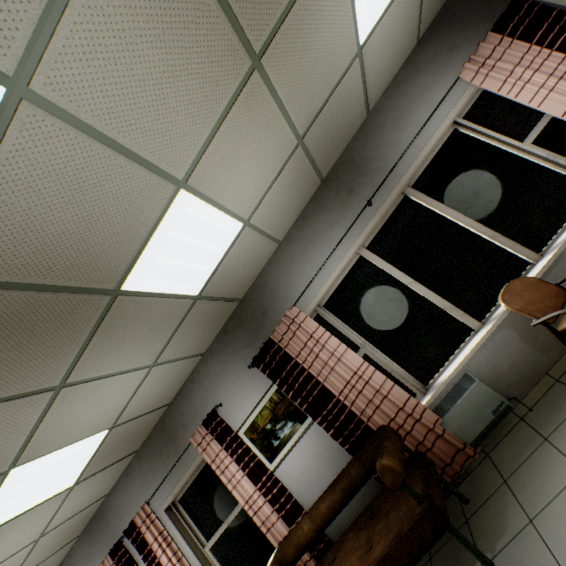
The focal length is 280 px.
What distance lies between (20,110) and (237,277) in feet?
8.32

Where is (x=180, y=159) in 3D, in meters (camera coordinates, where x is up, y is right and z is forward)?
(0.87, -0.72, 1.99)

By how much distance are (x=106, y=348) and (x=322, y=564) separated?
3.19m

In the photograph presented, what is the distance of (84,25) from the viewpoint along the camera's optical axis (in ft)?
4.05

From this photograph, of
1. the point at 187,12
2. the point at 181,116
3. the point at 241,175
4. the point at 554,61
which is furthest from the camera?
the point at 554,61

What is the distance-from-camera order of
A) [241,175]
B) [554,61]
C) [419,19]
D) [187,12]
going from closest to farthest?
1. [187,12]
2. [241,175]
3. [554,61]
4. [419,19]

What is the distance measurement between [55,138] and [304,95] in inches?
78.9

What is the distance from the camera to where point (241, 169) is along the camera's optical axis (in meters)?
2.51

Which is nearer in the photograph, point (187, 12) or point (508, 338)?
point (187, 12)

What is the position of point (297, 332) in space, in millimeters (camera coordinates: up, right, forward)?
(-622, 185, 3586)

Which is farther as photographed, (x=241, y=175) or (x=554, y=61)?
(x=554, y=61)

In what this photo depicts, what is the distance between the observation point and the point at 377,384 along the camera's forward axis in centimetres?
322

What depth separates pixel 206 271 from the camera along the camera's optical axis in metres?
3.03

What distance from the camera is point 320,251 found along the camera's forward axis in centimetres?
376

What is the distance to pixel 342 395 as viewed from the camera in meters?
3.35

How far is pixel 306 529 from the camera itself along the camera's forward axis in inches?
123

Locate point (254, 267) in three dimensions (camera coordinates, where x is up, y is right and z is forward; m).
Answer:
(0.21, -0.39, 3.81)

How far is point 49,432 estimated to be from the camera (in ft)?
8.76

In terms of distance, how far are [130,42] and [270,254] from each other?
107 inches

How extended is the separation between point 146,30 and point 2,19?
1.89 feet

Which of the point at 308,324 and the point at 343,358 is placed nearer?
the point at 343,358

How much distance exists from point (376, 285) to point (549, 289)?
1.62 meters

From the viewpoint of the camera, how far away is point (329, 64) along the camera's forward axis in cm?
255
